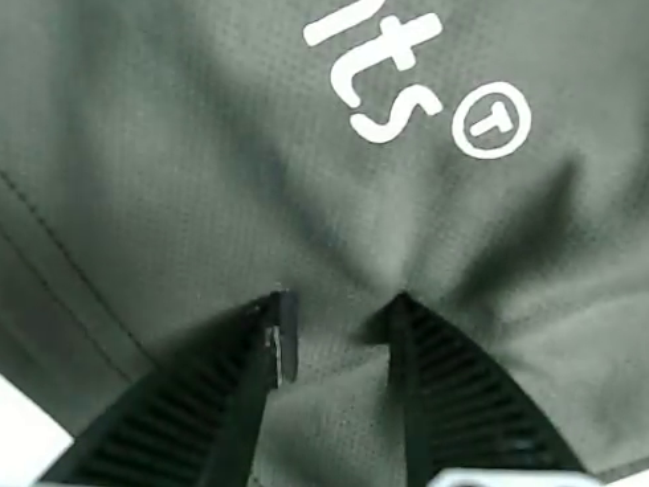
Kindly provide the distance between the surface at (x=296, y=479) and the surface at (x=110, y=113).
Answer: 93 mm
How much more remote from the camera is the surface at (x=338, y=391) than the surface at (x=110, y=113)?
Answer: 31 mm
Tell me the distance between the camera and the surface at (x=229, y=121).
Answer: 101 mm
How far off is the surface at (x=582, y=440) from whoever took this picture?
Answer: 138 mm
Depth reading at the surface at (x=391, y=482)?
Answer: 144 mm
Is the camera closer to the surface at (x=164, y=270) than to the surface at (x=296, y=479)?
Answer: yes
